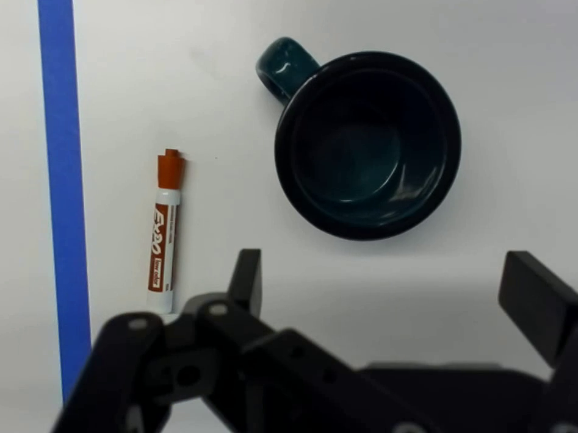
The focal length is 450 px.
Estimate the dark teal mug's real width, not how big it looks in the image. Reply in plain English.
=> About 0.101m.
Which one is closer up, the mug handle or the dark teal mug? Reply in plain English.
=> The closer one is the mug handle.
